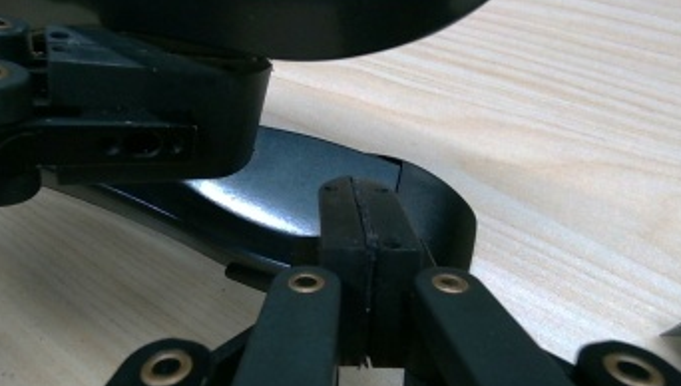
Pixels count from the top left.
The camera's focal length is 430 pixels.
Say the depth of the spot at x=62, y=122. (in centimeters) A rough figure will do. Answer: It's roughly 6 centimeters from the lens.
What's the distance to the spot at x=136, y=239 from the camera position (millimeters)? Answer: The spot at x=136, y=239 sits about 133 millimeters away.
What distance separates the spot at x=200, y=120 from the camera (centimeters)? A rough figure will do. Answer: I'd estimate 8 centimeters.
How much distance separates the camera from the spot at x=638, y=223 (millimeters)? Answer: Approximately 136 millimeters.
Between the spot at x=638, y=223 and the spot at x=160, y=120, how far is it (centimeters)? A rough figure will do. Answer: Roughly 14 centimeters in a straight line.
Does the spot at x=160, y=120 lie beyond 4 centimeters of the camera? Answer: yes
